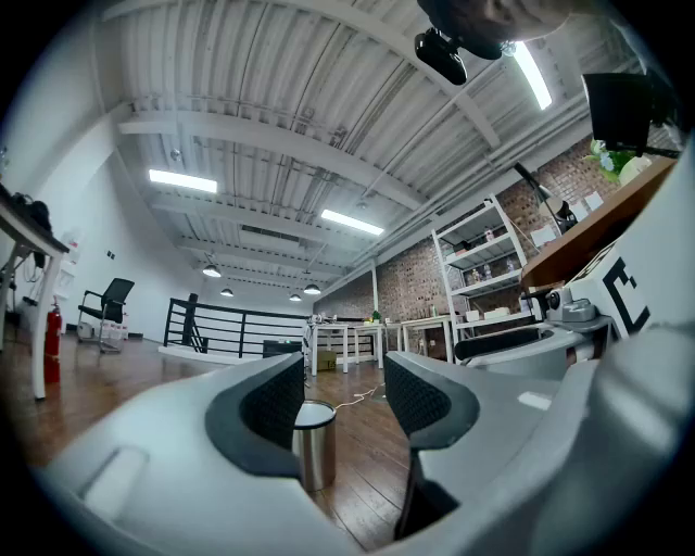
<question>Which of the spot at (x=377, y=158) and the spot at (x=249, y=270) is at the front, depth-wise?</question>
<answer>spot at (x=377, y=158)</answer>
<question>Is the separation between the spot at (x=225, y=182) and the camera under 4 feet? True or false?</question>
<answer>False.</answer>
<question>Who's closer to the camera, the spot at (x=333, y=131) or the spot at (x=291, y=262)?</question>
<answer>spot at (x=333, y=131)</answer>
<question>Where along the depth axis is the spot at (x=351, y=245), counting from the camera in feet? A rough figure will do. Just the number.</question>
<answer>14</answer>
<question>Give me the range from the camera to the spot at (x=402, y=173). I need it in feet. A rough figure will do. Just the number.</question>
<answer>8</answer>
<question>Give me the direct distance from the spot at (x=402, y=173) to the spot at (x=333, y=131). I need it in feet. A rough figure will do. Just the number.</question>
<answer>4</answer>
